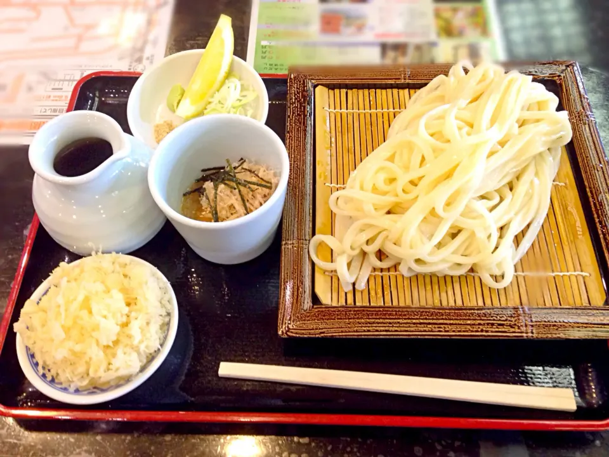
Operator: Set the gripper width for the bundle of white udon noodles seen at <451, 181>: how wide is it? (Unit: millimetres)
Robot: About 116 millimetres
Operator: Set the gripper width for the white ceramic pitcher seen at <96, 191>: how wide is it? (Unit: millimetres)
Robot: About 89 millimetres
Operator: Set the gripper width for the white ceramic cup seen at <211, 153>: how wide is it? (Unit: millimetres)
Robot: About 82 millimetres
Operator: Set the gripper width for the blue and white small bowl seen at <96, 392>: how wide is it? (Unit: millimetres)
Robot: About 83 millimetres
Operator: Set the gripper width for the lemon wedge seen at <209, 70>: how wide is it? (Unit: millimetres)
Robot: About 23 millimetres
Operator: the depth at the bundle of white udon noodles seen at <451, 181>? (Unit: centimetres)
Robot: About 33.3 centimetres
